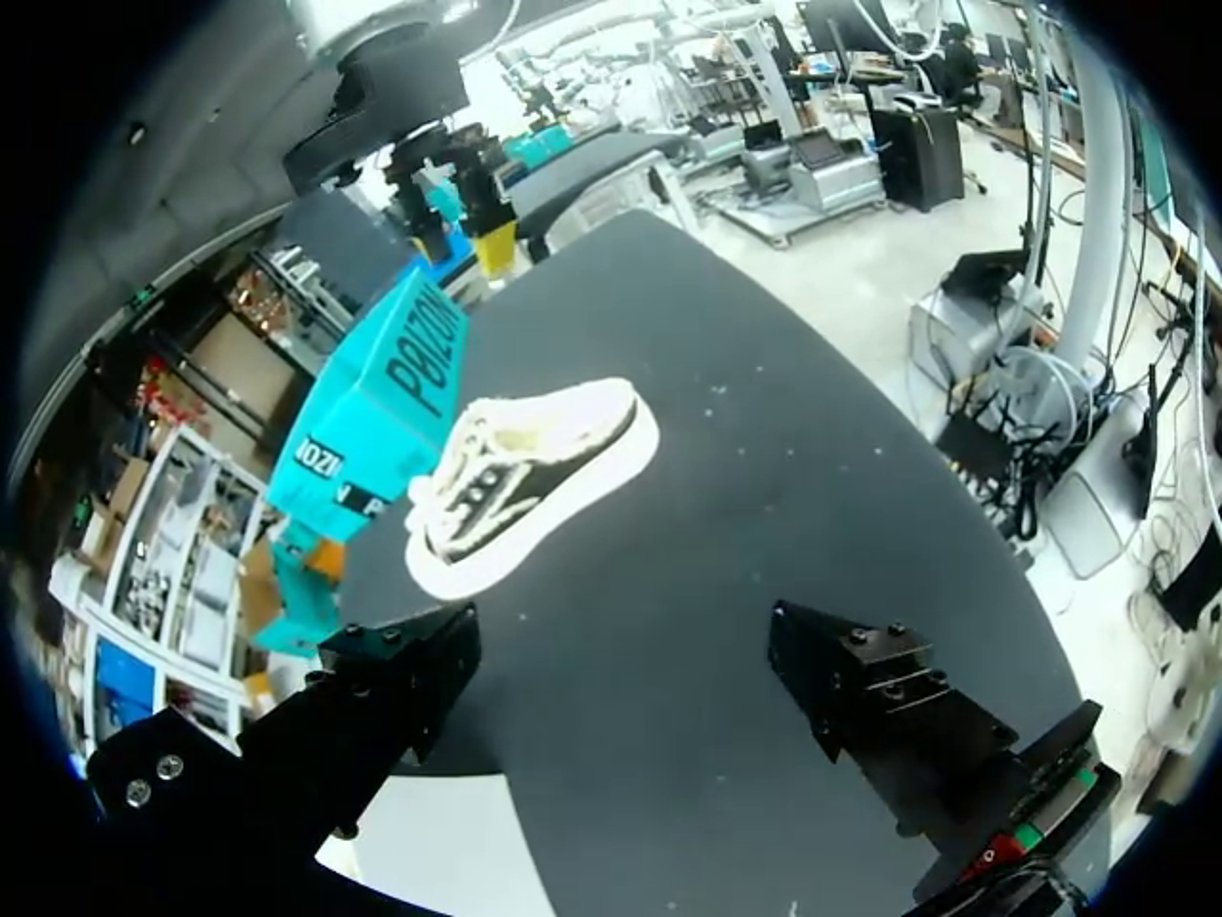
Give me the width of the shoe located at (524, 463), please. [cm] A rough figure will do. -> 12 centimeters
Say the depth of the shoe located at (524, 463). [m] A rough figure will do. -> 0.27 meters
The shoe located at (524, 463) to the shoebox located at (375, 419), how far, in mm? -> 260 millimeters
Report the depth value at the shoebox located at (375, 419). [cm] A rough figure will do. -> 40 centimeters
